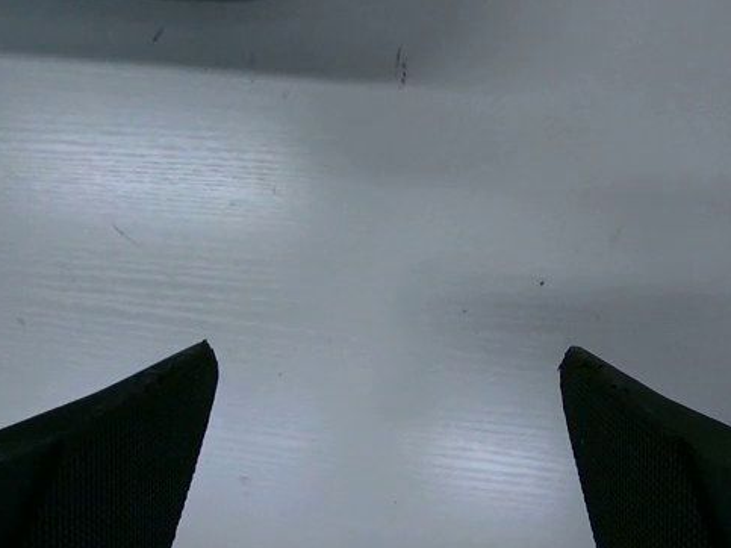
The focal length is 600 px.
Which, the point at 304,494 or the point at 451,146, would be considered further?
the point at 304,494

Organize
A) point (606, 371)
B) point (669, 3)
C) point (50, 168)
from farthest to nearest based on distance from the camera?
point (50, 168) → point (669, 3) → point (606, 371)

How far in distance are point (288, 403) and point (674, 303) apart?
0.203m

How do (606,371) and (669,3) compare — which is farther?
(669,3)

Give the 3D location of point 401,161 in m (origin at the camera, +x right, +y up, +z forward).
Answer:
(0.018, 0.055, 0.290)

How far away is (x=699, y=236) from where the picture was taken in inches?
11.09

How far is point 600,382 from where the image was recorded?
0.380ft

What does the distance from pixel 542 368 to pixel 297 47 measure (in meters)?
0.199

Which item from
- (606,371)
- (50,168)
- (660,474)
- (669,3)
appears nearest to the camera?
(660,474)

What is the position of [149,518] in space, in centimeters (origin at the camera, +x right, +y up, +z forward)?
(-4.1, -4.6, 11.5)

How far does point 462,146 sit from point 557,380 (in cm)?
12.8

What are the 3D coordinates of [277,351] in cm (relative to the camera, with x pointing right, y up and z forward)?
(-4.4, -4.0, 30.7)

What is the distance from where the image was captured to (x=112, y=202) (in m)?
0.305

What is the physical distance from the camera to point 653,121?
27.7 centimetres

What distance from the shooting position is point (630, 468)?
3.86 inches

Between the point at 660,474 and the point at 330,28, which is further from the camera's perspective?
the point at 330,28

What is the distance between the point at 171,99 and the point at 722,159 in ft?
0.886

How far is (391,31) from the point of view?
283mm

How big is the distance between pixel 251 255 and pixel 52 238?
0.102 m

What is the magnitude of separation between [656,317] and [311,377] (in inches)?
7.01

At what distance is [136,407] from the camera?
4.34 inches

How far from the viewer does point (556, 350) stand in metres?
0.295

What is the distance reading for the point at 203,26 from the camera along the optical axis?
0.953 ft
